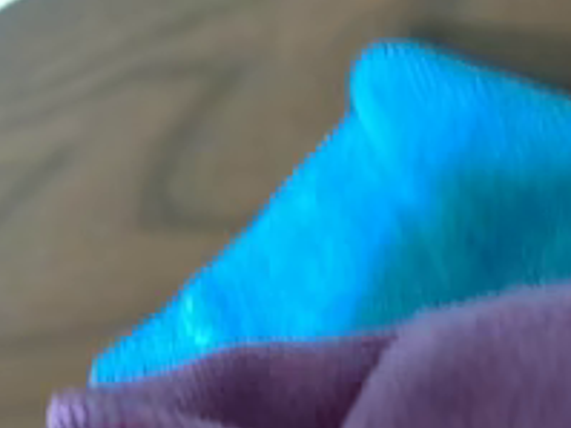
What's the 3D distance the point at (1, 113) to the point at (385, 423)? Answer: 249 mm
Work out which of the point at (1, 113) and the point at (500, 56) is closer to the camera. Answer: The point at (500, 56)
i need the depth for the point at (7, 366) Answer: 317 mm
